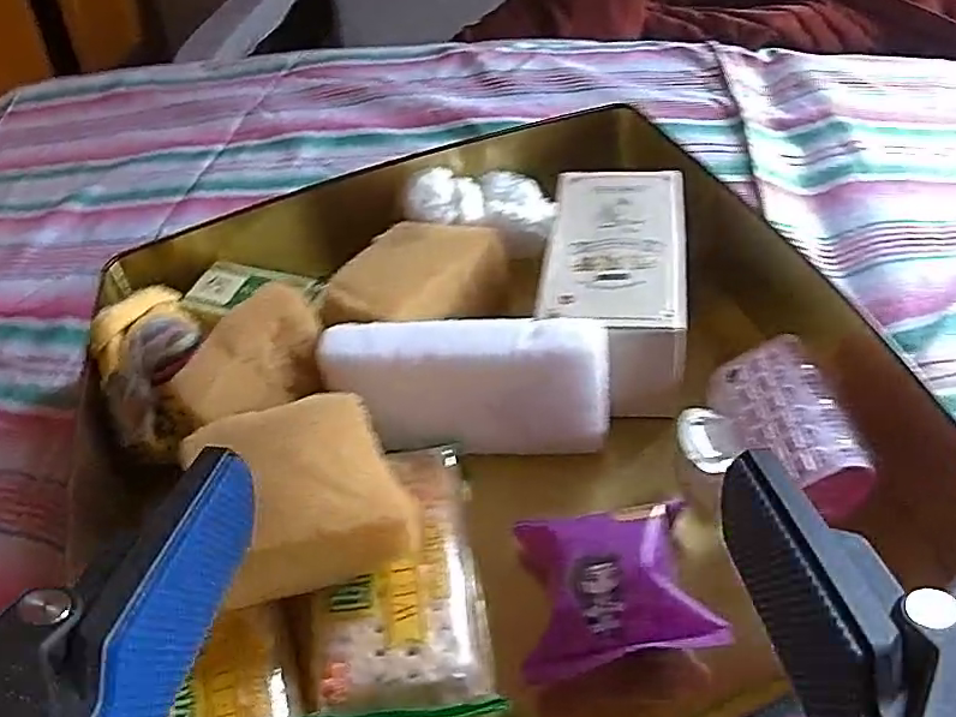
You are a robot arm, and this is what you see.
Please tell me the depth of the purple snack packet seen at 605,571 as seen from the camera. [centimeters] approximately 18.8cm
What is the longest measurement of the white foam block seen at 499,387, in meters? approximately 0.096m
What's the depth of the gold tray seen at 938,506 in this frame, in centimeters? approximately 19.7cm
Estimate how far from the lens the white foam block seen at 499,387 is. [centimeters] approximately 24.2cm
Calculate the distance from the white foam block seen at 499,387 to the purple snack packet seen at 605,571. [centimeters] approximately 7.4cm
